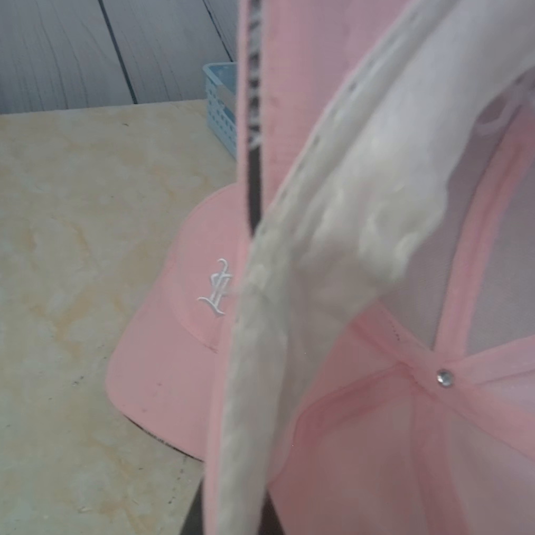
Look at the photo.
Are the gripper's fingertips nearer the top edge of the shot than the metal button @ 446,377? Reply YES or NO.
NO.
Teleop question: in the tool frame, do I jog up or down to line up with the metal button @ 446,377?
Down.
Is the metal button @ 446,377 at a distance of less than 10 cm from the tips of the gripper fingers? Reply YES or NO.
NO.
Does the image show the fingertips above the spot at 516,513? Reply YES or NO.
YES.
